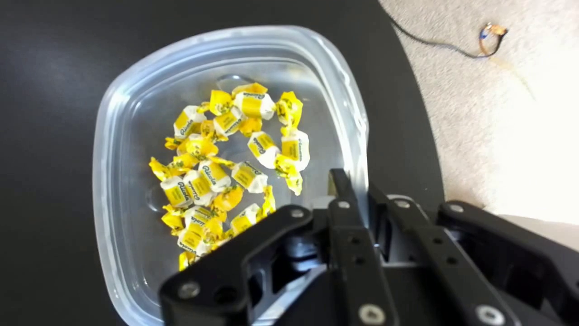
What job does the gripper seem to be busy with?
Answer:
Probably picking up or moving wrapped candies
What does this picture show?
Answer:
It shows a black gripper over a clear plastic tub of yellow and white wrapped candies on a dark surface.
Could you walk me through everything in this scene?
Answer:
A clear plastic container sits on a dark surface with a curved edge, holding a pile of candies in yellow and white wrappers. A black mechanical gripper reaches in from the bottom right. Beyond the edge of the surface there is light-coloured carpet with a thin dark cable lying on it.
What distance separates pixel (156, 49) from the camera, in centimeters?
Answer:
Maybe 33 centimeters.
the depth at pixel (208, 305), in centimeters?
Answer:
Roughly 8 centimeters.
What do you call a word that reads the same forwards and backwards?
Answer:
A palindrome
